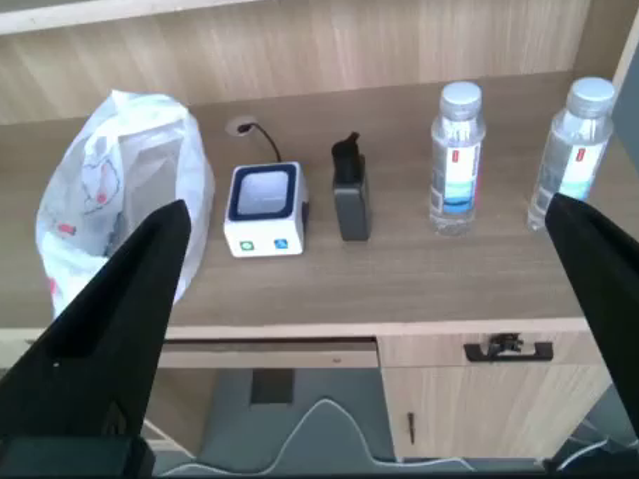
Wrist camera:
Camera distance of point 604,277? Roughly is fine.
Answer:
Approx. 90 mm.
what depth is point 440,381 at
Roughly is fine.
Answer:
Approx. 683 mm.
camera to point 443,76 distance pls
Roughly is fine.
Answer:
Approx. 796 mm.
